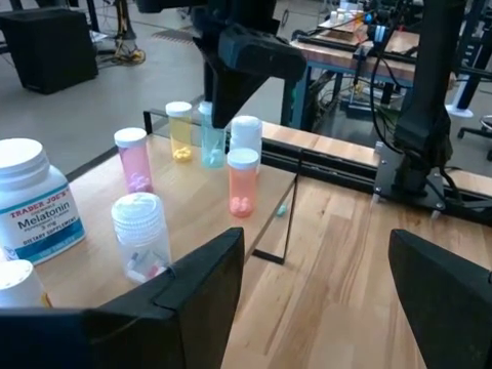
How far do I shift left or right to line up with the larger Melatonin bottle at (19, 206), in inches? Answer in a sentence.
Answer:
Laterally, the larger Melatonin bottle at (19, 206) lies away from the gripper tips by 7.5 inches to the left.
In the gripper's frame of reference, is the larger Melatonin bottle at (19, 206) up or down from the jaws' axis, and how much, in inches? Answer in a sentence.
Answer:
The up/down offset of the larger Melatonin bottle at (19, 206) from the tool axis, in gripper coordinates, is 1.2 inches down.
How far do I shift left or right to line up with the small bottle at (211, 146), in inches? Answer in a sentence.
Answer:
Laterally, the small bottle at (211, 146) lies away from the gripper tips by 3.6 inches to the left.
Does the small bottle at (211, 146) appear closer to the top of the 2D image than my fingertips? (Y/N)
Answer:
Y.
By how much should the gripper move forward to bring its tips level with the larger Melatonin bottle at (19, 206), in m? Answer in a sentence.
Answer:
The approach depth from the fingertips to the larger Melatonin bottle at (19, 206) is about 0.101 meters.
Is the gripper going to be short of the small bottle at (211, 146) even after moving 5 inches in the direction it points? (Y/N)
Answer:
Y
